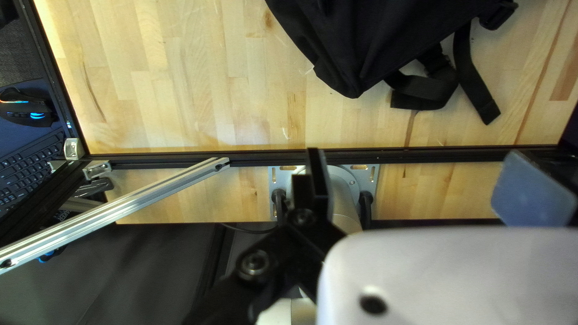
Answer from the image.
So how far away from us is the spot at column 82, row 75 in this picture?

461mm

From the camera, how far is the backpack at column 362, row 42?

383mm

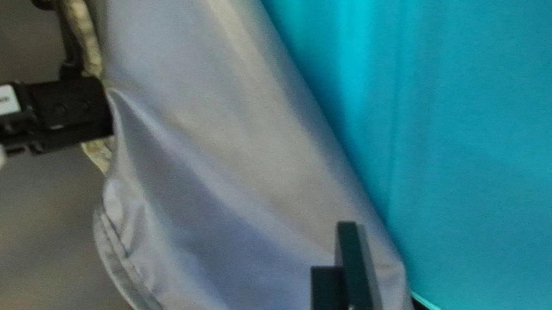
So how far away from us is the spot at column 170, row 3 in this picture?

237mm

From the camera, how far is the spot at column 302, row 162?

233mm

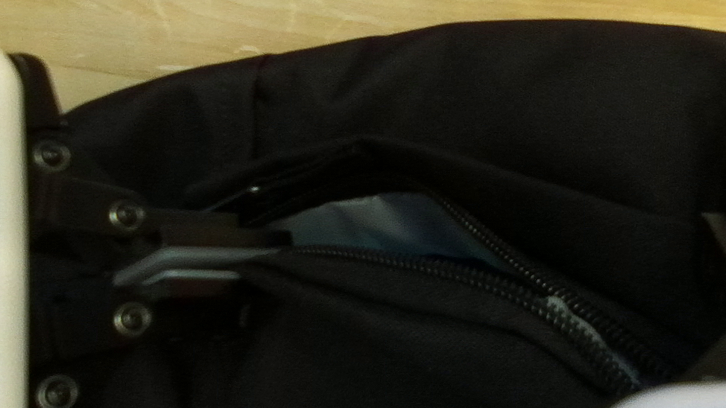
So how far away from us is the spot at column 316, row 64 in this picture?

282mm

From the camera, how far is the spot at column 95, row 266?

191mm

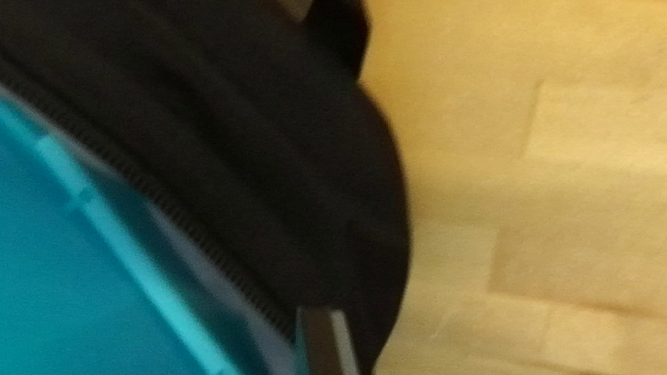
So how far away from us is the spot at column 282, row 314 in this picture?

238mm

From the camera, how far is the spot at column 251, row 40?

284mm

